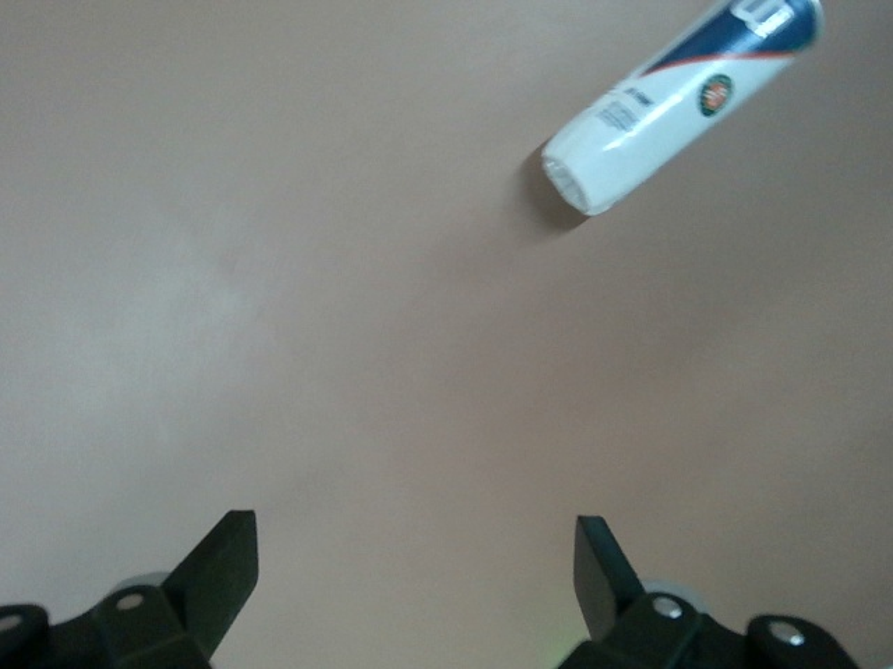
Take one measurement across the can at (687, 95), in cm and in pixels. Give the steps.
Real span ≈ 6.7 cm
Endpoints: (656, 56), (712, 126)
Apparent span = √((712 − 656)² + (126 − 56)²) = 90 px
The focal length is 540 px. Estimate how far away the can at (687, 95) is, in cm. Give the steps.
Distance = focal length × real span ÷ apparent span = 540 × 6.7 ÷ 90 = 40.2 cm
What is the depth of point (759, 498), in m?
0.575
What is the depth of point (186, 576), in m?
0.116
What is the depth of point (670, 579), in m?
0.587
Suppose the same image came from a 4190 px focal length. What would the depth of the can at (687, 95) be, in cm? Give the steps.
Distance = focal length × real span ÷ apparent span = 4190 × 6.7 ÷ 90 = 311.9 cm
